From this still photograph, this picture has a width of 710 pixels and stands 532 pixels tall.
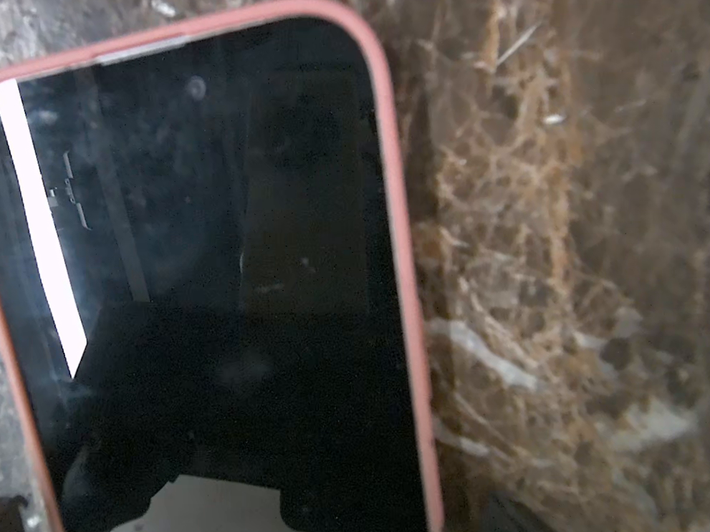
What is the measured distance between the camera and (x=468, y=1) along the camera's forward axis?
0.085 m

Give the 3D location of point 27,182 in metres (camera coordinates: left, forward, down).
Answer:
(0.055, 0.071, -0.013)

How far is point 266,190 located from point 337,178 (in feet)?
0.038

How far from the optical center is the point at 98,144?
7.1 cm

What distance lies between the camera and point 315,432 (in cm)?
8.9

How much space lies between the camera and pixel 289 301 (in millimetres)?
82

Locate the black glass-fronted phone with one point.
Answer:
(210, 304)

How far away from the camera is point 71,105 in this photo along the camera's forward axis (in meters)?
0.069

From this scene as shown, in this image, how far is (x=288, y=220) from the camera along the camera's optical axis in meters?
0.078

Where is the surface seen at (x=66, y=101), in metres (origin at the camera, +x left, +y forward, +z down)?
(0.046, 0.069, -0.025)

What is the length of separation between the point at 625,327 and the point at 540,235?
23 mm

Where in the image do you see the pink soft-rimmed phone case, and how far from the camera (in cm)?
(403, 266), 8.2 cm

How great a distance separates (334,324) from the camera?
3.28 inches

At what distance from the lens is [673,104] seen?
93mm

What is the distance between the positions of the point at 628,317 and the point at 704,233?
1.8cm

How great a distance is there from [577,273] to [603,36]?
1.48 inches
